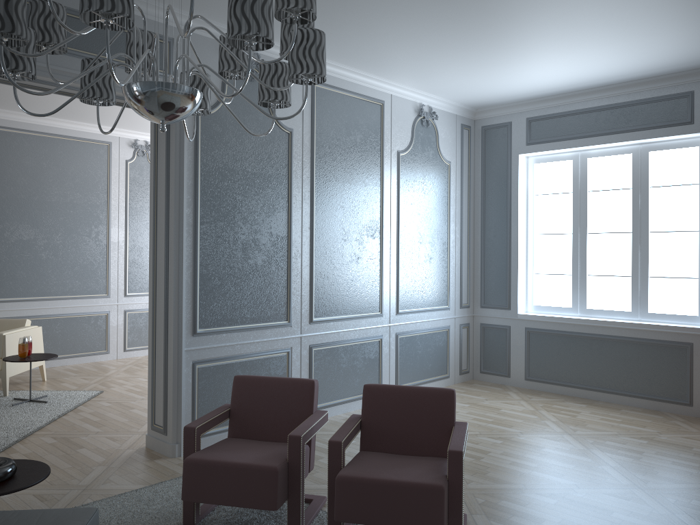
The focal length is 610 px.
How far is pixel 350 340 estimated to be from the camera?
4.88 metres

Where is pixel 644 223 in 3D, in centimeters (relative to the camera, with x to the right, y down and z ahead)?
(255, -24, 523)

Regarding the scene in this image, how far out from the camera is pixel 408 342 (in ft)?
17.8

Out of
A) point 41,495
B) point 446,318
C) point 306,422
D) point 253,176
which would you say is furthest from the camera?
point 446,318

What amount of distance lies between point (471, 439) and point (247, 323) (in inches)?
68.2

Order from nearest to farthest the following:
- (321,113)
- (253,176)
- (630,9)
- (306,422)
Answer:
1. (306,422)
2. (630,9)
3. (253,176)
4. (321,113)

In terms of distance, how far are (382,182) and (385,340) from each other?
1350mm

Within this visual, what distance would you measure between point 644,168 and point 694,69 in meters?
0.87

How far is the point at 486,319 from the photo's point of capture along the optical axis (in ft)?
20.0

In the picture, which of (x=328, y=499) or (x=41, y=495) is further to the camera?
(x=41, y=495)

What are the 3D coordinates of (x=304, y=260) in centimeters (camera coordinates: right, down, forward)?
(-34, 6, 452)

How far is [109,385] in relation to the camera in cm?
578

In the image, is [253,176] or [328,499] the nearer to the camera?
[328,499]

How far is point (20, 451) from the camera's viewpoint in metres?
3.85

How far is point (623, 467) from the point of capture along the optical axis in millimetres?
3628

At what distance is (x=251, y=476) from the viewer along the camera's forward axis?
2582 mm

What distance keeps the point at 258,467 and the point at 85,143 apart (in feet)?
18.3

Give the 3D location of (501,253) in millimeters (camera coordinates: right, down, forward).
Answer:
(1499, 13, 6000)

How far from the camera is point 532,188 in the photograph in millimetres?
5954

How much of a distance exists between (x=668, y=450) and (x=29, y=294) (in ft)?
20.2

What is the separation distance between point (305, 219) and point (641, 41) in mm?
2651

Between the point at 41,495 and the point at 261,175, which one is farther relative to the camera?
the point at 261,175

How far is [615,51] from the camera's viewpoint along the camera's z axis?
4369mm
